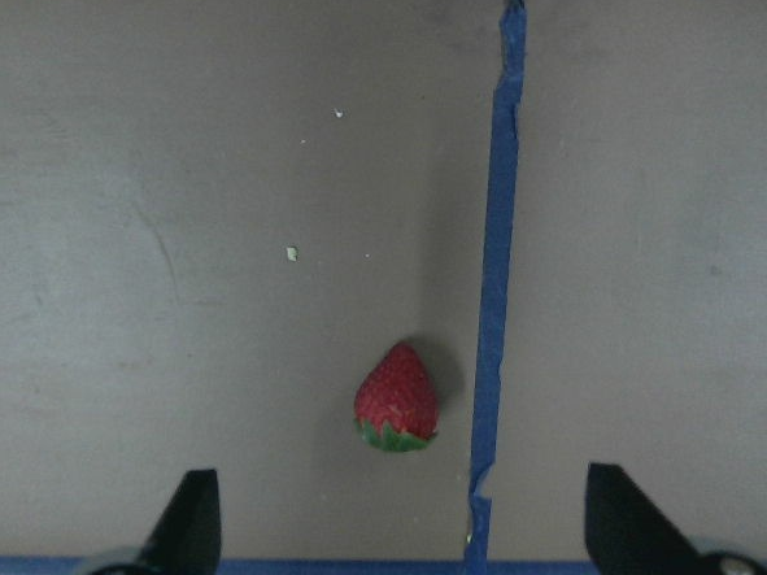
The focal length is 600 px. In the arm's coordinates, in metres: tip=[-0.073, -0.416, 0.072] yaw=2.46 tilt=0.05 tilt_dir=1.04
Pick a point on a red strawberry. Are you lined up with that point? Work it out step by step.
Red strawberry: pixel (396, 406)
Going straight down, the gripper lands at: (389, 417)
Offset right in the image ≈ 0.002 m
Offset up in the image ≈ 0.003 m
Image right, in the arm's axes = (cos(yaw), sin(yaw)) = (cos(2.46), sin(2.46)) = (-0.777, 0.630)
Image up, in the arm's axes = (-sin(yaw), cos(yaw)) = (-0.630, -0.777)
Move = offset right × image right + offset up × image up = 0.002 × (-0.777, 0.630) + 0.003 × (-0.630, -0.777) = (-0.003, -0.001) m
New position = tip + move = (-0.073, -0.416) + (-0.003, -0.001) = (-0.076, -0.417) m
Distance to move = √((-0.003)² + (-0.001)²) = 0.003 m
Lined up (within 0.02 m)? 0.003 < 0.02, so yes
